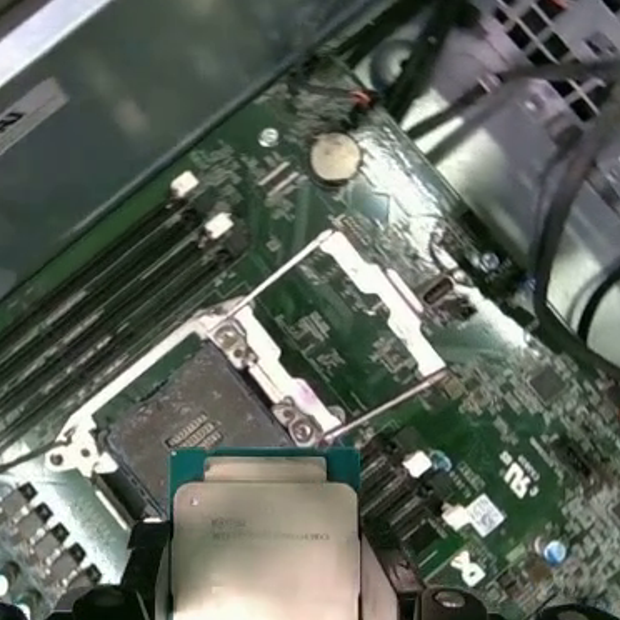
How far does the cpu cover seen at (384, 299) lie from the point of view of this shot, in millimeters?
Roughly 263 mm.
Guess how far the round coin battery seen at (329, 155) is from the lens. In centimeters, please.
The round coin battery seen at (329, 155) sits about 26.1 cm away.
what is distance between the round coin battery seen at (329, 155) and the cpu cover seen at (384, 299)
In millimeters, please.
Around 61 mm.
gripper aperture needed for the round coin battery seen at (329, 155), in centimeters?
I'd say 2.0 cm.
